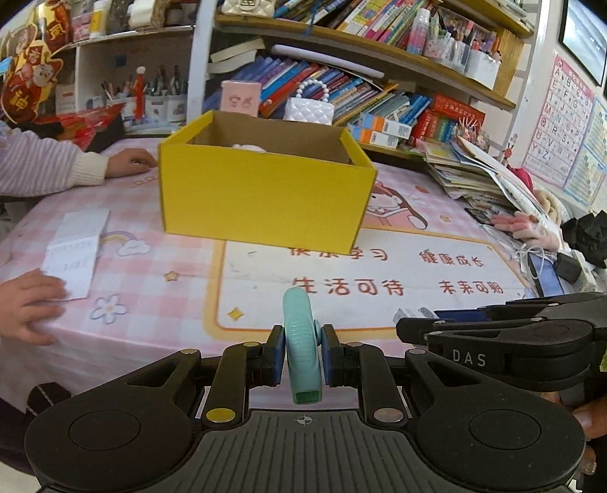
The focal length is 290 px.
nearer the camera, the white quilted purse near <309, 109> or the white paper near <75, 250>: white paper
proximity winner the mint-green plastic clip near <302, 343> vs the yellow cardboard box near <263, 193>: mint-green plastic clip
depth reading for point <259, 60> (cm): 64.2
point <224, 198> farther than point <540, 356> by (cm): 23.1
point <85, 368> vs point <227, 100> nearer camera: point <85, 368>
point <122, 267> distance from lens (cm): 27.0
